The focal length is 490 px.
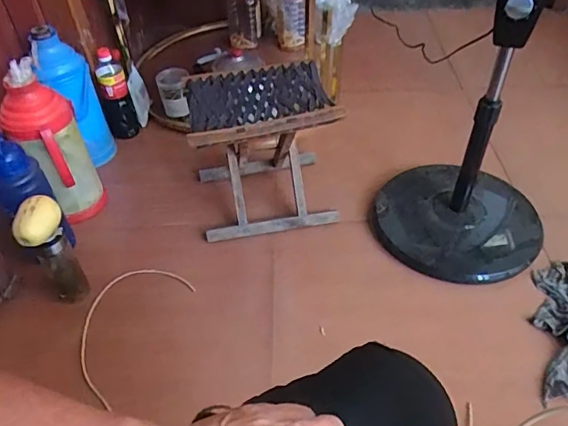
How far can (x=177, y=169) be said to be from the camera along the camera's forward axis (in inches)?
49.91

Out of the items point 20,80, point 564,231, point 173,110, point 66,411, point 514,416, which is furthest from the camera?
point 173,110

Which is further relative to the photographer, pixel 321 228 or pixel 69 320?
pixel 321 228

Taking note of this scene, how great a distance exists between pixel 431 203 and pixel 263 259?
40.7 centimetres

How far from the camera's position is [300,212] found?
1.146 meters

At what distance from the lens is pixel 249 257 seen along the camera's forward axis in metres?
1.089

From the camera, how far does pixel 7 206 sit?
94.9cm

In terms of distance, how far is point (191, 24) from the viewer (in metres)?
1.753

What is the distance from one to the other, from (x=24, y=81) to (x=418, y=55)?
106.8 cm

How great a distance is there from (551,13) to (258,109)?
160.4cm

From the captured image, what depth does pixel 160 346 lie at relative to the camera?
970mm

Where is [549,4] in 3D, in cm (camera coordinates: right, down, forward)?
(103.3, -81.1, 193.5)

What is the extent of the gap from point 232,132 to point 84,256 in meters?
0.462

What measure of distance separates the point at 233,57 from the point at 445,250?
779 millimetres

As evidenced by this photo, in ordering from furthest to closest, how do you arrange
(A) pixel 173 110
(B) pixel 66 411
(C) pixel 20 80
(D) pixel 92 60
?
(A) pixel 173 110, (D) pixel 92 60, (C) pixel 20 80, (B) pixel 66 411

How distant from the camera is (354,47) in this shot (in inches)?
59.56

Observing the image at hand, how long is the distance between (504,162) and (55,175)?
1042 millimetres

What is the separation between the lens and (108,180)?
1269mm

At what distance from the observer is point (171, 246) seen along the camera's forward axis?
113.1cm

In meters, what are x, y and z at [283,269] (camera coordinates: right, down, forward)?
(-0.002, 0.121, 1.046)

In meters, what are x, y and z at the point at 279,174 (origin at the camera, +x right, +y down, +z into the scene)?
(-0.013, -0.104, 1.297)

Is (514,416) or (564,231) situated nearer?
(514,416)

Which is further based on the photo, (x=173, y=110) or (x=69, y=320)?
(x=173, y=110)
